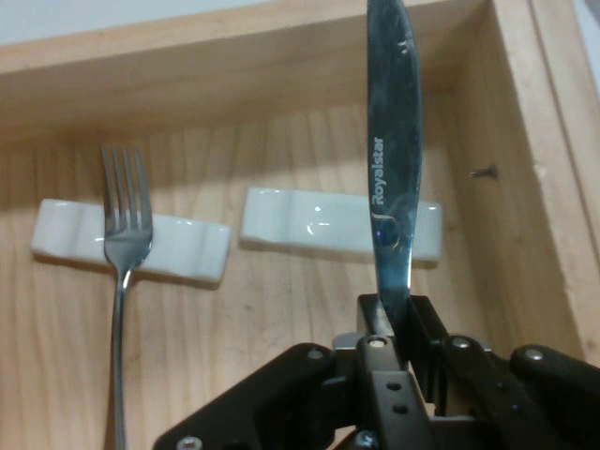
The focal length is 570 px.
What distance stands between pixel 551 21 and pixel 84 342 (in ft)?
0.909

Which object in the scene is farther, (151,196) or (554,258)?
(151,196)

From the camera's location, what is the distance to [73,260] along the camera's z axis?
316 mm

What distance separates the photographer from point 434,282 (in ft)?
1.003

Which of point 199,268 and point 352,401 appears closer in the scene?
point 352,401

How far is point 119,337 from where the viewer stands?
0.304 m

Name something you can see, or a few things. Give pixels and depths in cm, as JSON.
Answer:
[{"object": "blade", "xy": [389, 169], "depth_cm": 17.2}]

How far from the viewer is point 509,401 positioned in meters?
0.106

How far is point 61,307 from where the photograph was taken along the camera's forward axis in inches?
12.45

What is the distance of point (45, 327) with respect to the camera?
315 mm

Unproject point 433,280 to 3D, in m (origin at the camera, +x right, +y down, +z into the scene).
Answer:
(0.072, 0.030, 0.306)

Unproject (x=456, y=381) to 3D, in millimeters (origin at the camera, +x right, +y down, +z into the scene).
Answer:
(33, 34, 122)

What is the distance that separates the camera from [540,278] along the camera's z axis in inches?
9.40

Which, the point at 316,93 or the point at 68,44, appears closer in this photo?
the point at 68,44

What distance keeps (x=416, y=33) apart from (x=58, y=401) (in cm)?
26.3

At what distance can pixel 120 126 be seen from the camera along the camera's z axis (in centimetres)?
32.2

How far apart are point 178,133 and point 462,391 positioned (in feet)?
0.851

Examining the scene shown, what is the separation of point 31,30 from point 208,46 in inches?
7.34
